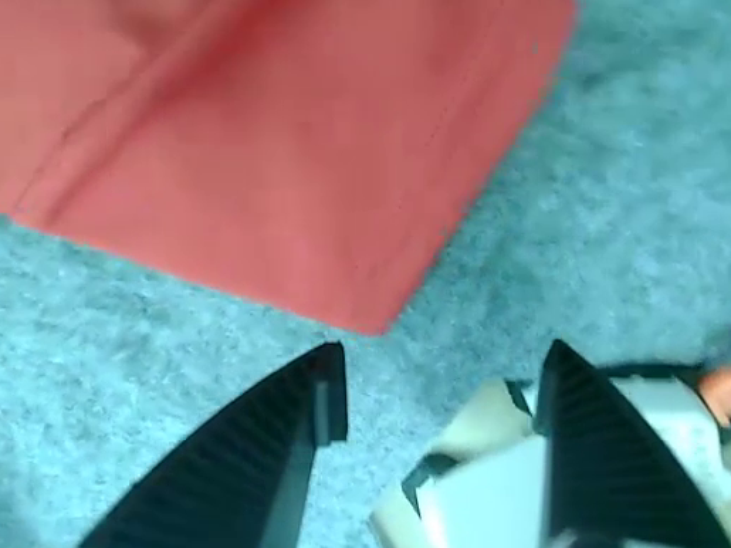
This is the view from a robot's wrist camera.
which of the spot at pixel (x=603, y=169) and the spot at pixel (x=280, y=470) does the camera see from farther away
=> spot at pixel (x=603, y=169)
camera to the spot at pixel (x=312, y=107) distance pls
Give it in meters. Number only.
=> 0.146
how much further is the spot at pixel (x=381, y=537) than the spot at pixel (x=645, y=474) from the cam
Give it in meters. Number only.
=> 0.153
Which is closest to the camera between the spot at pixel (x=222, y=429) and the spot at pixel (x=710, y=314)?
=> spot at pixel (x=222, y=429)
Tell me how far it is between the spot at pixel (x=645, y=474) and the spot at pixel (x=222, y=429). Give it in meters. Number only.
=> 0.065
how far away is the spot at pixel (x=710, y=314) from the spot at pixel (x=381, y=537)
Give it in meters. Number only.
=> 0.141
